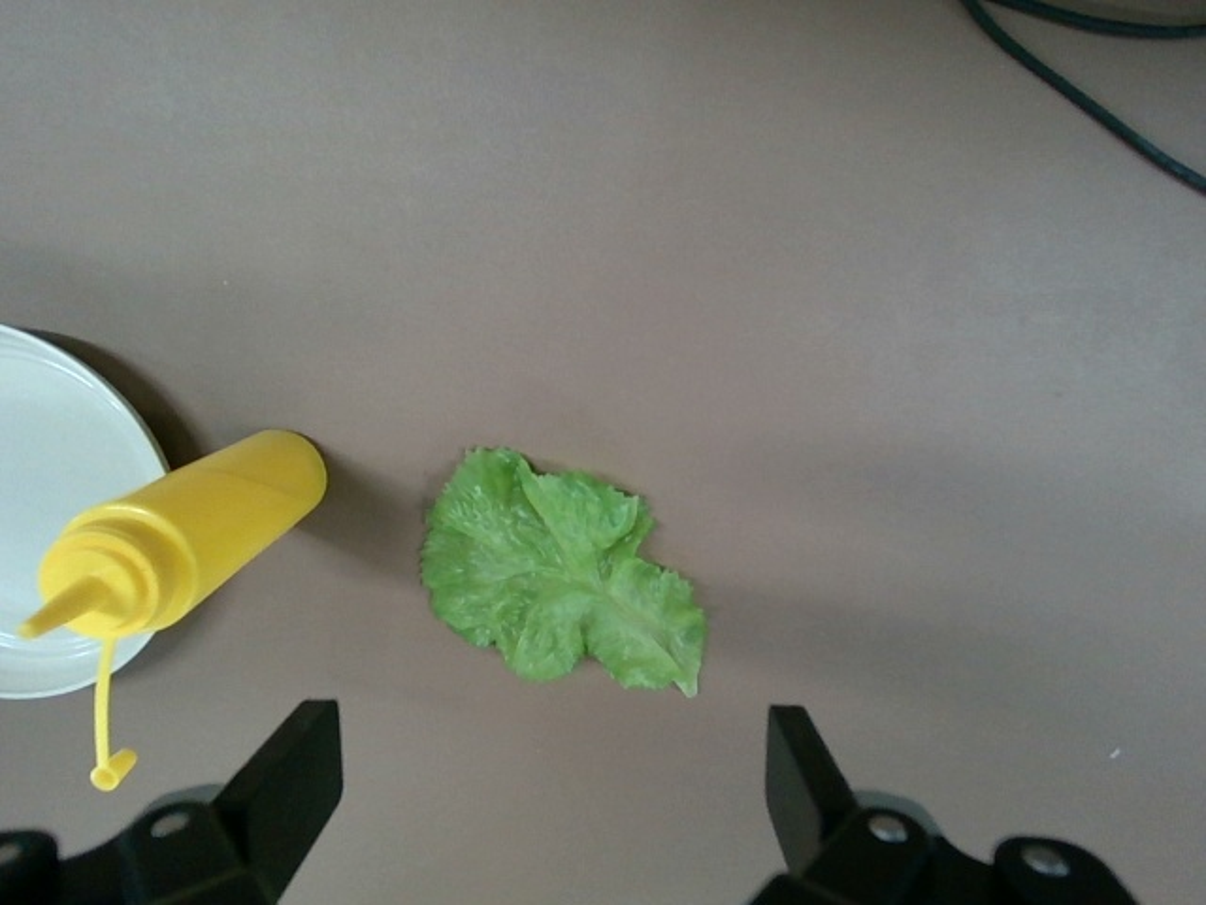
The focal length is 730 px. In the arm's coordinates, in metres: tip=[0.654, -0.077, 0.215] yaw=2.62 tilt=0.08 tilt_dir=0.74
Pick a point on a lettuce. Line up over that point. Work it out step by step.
Lettuce: at (562, 591)
Going straight down, the gripper lands at: (591, 503)
Gap right in the picture ≈ -0.017 m
Gap up in the picture ≈ -0.049 m
Picture right, in the arm's axes = (cos(yaw), sin(yaw)) = (cos(2.62), sin(2.62)) = (-0.867, 0.498)
Picture up, in the arm's axes = (-sin(yaw), cos(yaw)) = (-0.498, -0.867)
Move = gap right * picture right + gap up * picture up = -0.017 * (-0.867, 0.498) + (-0.049) * (-0.498, -0.867) = (0.039, 0.034) m
Target = tip + move = (0.654, -0.077) + (0.039, 0.034) = (0.693, -0.043) m
Distance to move = sqrt(0.039^2 + 0.034^2) = 0.052 m
Lined up already (within 0.02 m)? 0.052 >= 0.02, so no
